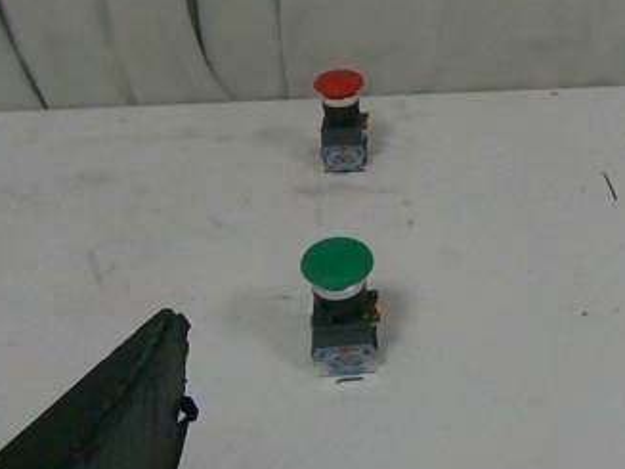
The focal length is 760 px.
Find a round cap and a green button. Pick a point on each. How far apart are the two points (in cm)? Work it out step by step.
Round cap: at (343, 83), depth: about 58.2 cm
Green button: at (335, 265), depth: about 39.4 cm
Difference across the image: about 10.9 cm
Depth difference = 58.2 - 39.4 = 18.8 cm
Total distance = sqrt(difference across the image^2 + depth difference^2) = sqrt(10.9^2 + 18.8^2) = 21.7 cm
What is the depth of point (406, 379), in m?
0.43
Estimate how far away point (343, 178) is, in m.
0.60
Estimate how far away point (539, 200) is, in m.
0.57
